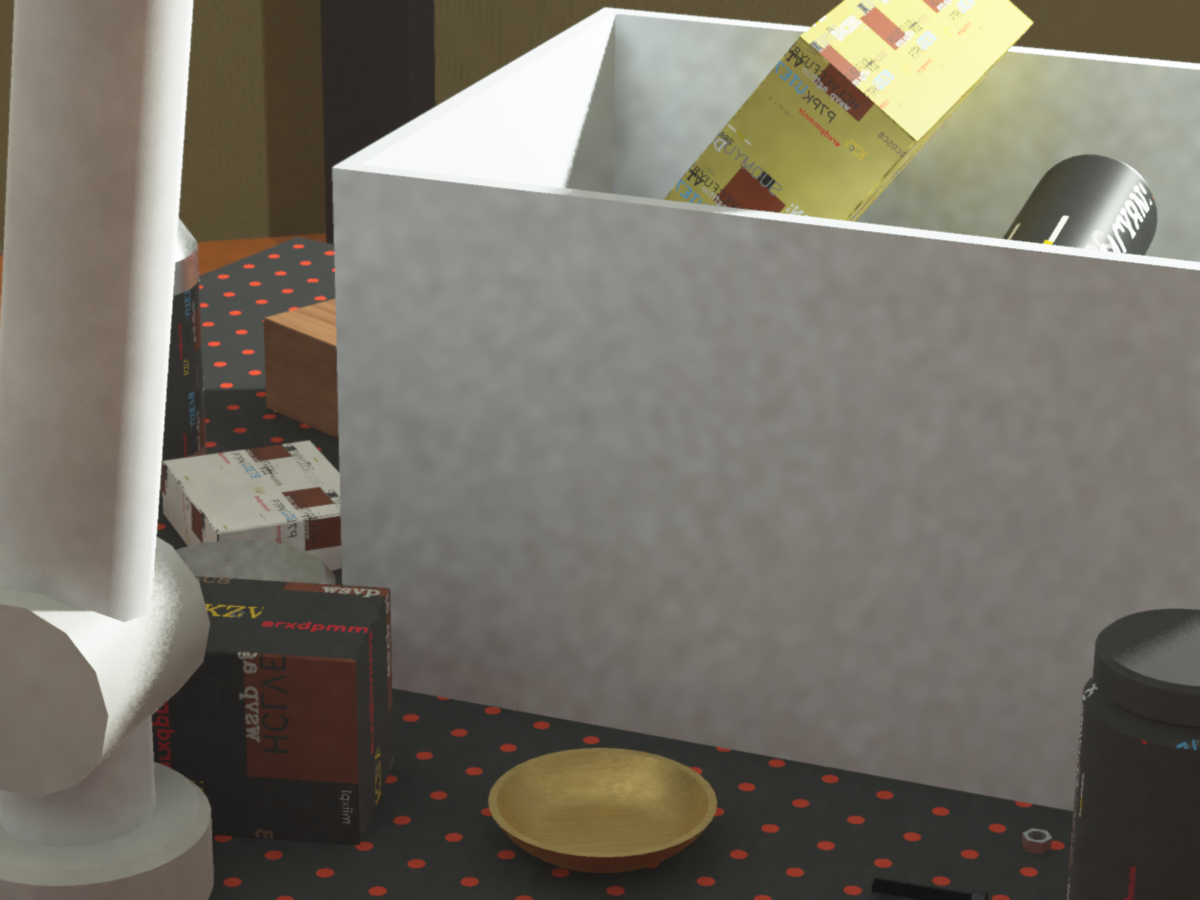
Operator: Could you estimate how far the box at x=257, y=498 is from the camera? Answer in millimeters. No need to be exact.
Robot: 1325 mm.
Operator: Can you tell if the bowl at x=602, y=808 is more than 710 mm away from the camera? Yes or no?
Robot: Yes.
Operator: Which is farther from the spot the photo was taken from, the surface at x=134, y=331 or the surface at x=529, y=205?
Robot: The surface at x=529, y=205.
